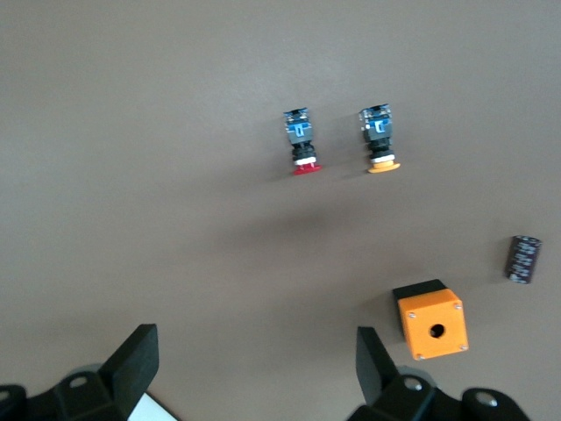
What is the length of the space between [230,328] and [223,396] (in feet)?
0.425

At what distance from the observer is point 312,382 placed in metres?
0.545

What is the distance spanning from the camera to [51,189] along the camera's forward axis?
0.468m

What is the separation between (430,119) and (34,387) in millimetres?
736

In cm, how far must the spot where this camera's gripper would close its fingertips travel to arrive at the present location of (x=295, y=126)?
29.5

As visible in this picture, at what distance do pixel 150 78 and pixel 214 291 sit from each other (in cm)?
30.6

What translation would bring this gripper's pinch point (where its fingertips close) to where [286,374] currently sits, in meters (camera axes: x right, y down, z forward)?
(0.016, 0.200, 0.378)

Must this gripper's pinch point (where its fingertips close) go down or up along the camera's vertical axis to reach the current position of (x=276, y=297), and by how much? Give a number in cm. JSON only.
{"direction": "down", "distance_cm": 6.8}

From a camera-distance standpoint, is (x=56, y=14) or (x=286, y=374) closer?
(x=56, y=14)

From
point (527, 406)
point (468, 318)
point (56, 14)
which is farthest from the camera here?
point (527, 406)

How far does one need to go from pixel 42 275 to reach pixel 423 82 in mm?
602

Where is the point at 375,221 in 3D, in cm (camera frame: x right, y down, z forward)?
(13.0, 1.3, 47.4)

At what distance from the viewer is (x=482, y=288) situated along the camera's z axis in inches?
19.63

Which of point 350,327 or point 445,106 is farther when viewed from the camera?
point 350,327

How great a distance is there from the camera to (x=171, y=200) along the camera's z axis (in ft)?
1.541

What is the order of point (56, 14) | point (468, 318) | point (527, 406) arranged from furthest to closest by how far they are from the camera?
point (527, 406) > point (468, 318) > point (56, 14)

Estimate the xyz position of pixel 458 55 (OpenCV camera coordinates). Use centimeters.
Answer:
(21.8, -19.4, 41.7)

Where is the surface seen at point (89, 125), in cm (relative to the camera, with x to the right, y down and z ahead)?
(-25.5, -11.4, 44.5)

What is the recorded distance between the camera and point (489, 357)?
0.529 metres

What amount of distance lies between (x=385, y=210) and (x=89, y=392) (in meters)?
0.423

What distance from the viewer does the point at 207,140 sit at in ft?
1.470

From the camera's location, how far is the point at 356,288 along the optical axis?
0.500m

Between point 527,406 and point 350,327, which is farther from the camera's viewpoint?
point 527,406

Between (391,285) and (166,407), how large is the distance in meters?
0.420

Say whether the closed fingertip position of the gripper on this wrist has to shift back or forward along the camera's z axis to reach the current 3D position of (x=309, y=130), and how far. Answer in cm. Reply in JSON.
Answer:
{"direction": "forward", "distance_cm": 24.8}

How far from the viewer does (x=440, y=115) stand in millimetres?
436

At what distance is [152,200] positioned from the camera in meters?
0.470
